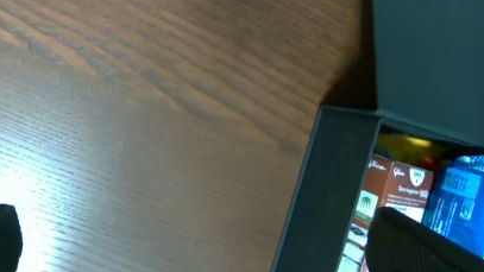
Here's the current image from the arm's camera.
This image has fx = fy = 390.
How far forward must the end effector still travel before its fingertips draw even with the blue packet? Approximately 138 mm.
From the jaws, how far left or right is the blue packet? Roughly 196 mm to the right for the blue packet.
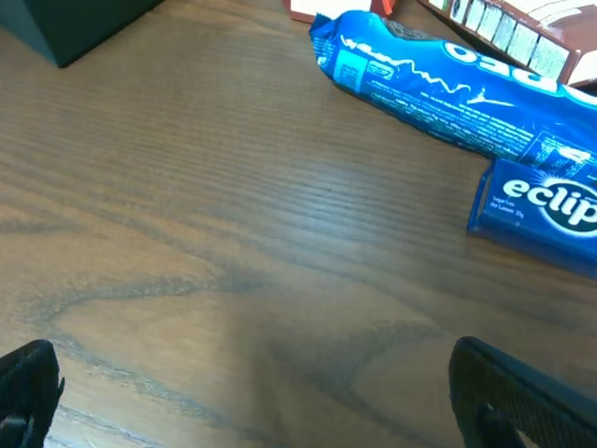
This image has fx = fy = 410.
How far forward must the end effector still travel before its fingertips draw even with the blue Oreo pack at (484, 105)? Approximately 134 mm.
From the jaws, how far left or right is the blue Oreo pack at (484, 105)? Roughly 117 mm to the right for the blue Oreo pack at (484, 105).
